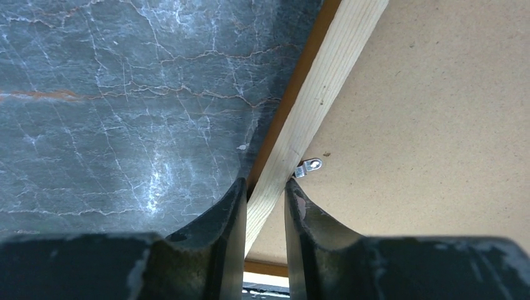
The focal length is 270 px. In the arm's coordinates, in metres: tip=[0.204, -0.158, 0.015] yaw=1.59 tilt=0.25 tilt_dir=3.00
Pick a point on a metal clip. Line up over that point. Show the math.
Metal clip: at (310, 165)
Going straight down, the gripper lands at: (265, 184)
Gap right in the image ~ 0.024 m
Gap up in the image ~ 0.010 m
Image right, in the arm's axes = (cos(yaw), sin(yaw)) = (cos(1.59), sin(1.59)) = (-0.019, 1.000)
Image up, in the arm's axes = (-sin(yaw), cos(yaw)) = (-1.000, -0.019)
Move = gap right * image right + gap up * image up = 0.024 * (-0.019, 1.000) + 0.010 * (-1.000, -0.019) = (-0.010, 0.024) m
Target = tip + move = (0.204, -0.158) + (-0.010, 0.024) = (0.194, -0.134) m
Distance to move = sqrt((-0.010)**2 + 0.024**2) = 0.026 m
Already lined up (within 0.02 m)? 0.026 >= 0.02, so no
